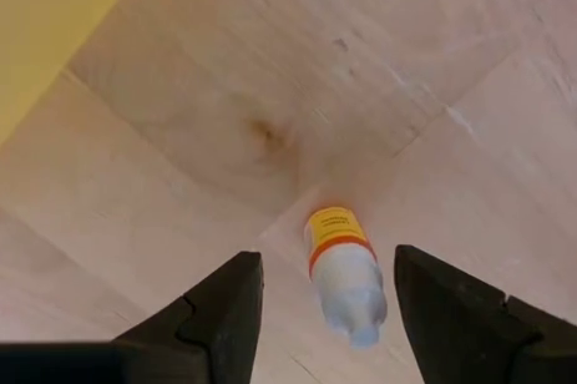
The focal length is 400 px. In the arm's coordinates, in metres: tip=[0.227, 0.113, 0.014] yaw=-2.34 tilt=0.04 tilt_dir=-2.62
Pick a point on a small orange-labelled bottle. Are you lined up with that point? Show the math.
Small orange-labelled bottle: at (342, 271)
Spot straight below the gripper: (330, 259)
Gap right in the picture ≈ 0.001 m
Gap up in the picture ≈ 0.003 m
Picture right, in the arm's axes = (cos(yaw), sin(yaw)) = (cos(-2.34), sin(-2.34)) = (-0.696, -0.718)
Picture up, in the arm's axes = (-sin(yaw), cos(yaw)) = (0.718, -0.696)
Move = gap right × picture right + gap up × picture up = 0.001 × (-0.696, -0.718) + 0.003 × (0.718, -0.696) = (0.001, -0.003) m
Target = tip + move = (0.227, 0.113) + (0.001, -0.003) = (0.228, 0.110) m
Length of the move = √(0.001² + (-0.003)²) = 0.003 m
Lined up (within 0.02 m)? 0.003 < 0.02, so yes
